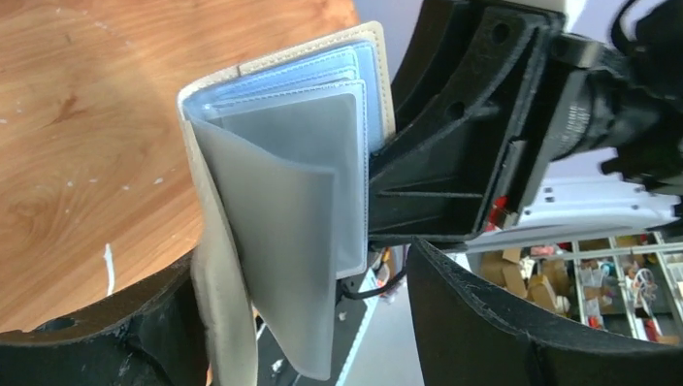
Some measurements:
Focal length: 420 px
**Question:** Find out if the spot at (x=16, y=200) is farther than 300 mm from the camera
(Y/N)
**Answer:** N

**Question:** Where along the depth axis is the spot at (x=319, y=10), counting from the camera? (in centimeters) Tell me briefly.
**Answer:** Seen from the camera, the spot at (x=319, y=10) lies at a depth of 54.9 cm.

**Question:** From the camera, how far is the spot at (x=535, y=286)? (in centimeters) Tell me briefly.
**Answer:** Looking through the camera, the spot at (x=535, y=286) is about 425.4 cm away.

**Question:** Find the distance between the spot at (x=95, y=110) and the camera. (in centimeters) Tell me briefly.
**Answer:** From the viewpoint of this photo, the spot at (x=95, y=110) is 25.7 cm away.

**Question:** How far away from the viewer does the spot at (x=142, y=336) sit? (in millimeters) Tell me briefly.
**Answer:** The range from the camera to the spot at (x=142, y=336) is 72 mm.

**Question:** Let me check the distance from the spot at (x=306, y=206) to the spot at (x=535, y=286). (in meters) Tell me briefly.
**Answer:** The distance from the spot at (x=306, y=206) to the spot at (x=535, y=286) is 4.671 m.

